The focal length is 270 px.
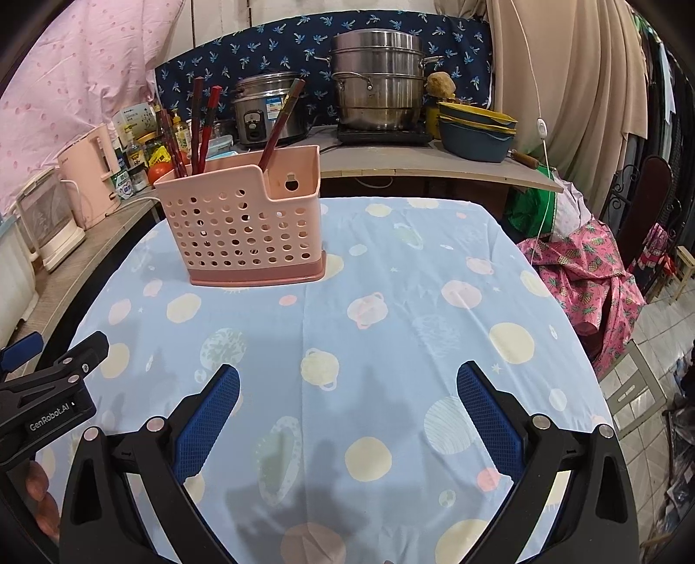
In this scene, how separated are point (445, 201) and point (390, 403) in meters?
0.407

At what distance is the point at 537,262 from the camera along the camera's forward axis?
70.4 cm

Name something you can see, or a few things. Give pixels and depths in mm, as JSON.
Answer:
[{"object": "steel steamer pot", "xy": [378, 87], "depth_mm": 559}]

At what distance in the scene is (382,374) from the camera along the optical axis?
222 mm

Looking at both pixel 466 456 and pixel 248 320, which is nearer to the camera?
pixel 466 456

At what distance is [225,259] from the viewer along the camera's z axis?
28.8 centimetres

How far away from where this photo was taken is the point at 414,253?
0.346m

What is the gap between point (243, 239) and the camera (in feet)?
0.888

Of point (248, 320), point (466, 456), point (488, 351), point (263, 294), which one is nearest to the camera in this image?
point (466, 456)

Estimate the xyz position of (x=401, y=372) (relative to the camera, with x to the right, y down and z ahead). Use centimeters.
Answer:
(4.5, 7.0, 22.1)

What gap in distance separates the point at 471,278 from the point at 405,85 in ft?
1.990

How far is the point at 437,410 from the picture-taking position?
194 mm

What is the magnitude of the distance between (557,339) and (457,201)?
1.089 ft

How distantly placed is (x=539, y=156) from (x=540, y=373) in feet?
3.837

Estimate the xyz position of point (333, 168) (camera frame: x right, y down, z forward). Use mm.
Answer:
(-34, -273, 550)

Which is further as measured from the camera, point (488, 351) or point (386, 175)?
point (386, 175)

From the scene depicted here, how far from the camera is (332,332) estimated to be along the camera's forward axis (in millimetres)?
256

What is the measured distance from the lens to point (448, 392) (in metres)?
0.204
